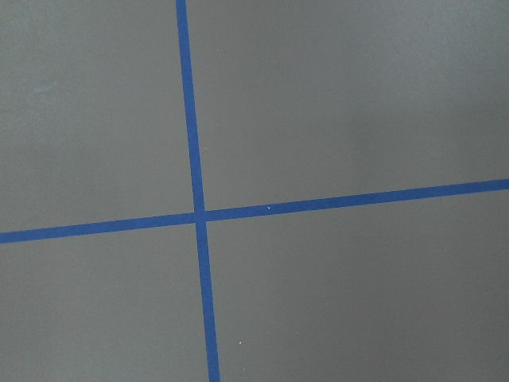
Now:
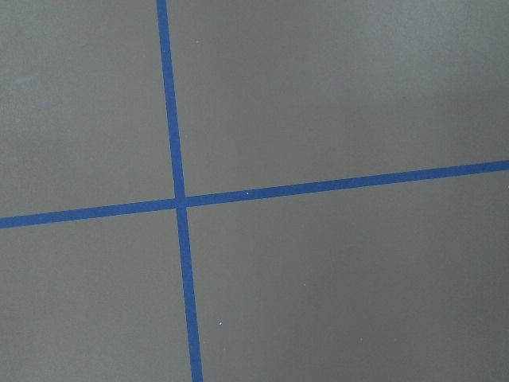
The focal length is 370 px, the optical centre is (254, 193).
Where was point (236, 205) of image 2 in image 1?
[257, 220]
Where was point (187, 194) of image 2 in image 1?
[206, 208]
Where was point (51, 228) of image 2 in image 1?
[69, 241]
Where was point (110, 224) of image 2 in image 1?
[128, 238]
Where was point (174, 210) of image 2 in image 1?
[193, 224]
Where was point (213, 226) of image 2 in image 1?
[233, 241]
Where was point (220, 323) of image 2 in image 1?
[240, 342]
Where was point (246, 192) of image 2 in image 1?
[268, 207]
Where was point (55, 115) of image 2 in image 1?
[73, 126]
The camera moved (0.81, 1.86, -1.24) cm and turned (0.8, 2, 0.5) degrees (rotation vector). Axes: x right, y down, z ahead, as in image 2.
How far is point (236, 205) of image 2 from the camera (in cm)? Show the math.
Match in image 1: (257, 220)
Lens distortion: small
With the camera's turn undone = (257, 220) rotated by (-0.8, -2, -0.5) degrees = (244, 225)
Disparity in y = 225 - 205 = 20 px
Pixels from centre = 225 - 193 = 32 px
Depth = (focal length · move down - pixels from centre · move ahead) / disparity = (370 · 1.86 - 32 · (-1.24)) / 20 = (688.2 - (-39.68)) / 20 = 727.88 / 20 = 36.4 cm
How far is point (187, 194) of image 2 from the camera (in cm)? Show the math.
Match in image 1: (206, 208)
Lens distortion: small
With the camera's turn undone = (206, 208) rotated by (-0.8, -2, -0.5) degrees = (193, 214)
Disparity in y = 214 - 194 = 20 px
Pixels from centre = 214 - 193 = 21 px
Depth = (focal length · move down - pixels from centre · move ahead) / disparity = (370 · 1.86 - 21 · (-1.24)) / 20 = (688.2 - (-26.04)) / 20 = 714.24 / 20 = 35.7 cm
